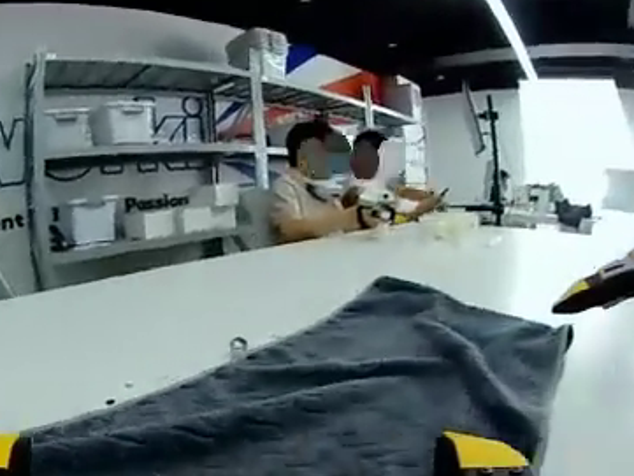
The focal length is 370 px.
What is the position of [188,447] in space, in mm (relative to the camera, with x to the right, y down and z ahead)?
(-86, 148, 220)

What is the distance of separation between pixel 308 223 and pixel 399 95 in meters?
4.109

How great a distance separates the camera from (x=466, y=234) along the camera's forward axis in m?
1.406

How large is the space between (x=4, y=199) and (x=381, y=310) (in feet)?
7.297

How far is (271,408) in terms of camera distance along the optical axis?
272mm

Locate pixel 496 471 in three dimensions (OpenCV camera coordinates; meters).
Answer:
(0.053, 0.061, 0.078)

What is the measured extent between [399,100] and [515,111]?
71.24 inches

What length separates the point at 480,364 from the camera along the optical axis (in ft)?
1.088

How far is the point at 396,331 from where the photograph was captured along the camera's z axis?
46.5 cm

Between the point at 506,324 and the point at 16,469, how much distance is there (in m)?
0.514

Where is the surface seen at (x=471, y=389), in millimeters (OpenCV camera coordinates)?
(151, 135, 306)

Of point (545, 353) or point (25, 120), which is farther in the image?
point (25, 120)

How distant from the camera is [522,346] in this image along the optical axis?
0.377 meters

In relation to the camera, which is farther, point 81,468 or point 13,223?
point 13,223

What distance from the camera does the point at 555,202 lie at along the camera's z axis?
3182 millimetres

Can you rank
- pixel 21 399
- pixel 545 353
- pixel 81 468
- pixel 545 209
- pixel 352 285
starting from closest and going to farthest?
pixel 81 468
pixel 21 399
pixel 545 353
pixel 352 285
pixel 545 209

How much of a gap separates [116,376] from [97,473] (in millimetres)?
174

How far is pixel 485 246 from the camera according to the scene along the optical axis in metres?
1.138

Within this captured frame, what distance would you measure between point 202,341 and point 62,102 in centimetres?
248.3

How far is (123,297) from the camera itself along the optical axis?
2.124 ft

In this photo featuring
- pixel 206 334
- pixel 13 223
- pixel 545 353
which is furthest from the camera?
pixel 13 223

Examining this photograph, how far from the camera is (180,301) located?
631mm

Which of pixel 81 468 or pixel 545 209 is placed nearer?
pixel 81 468
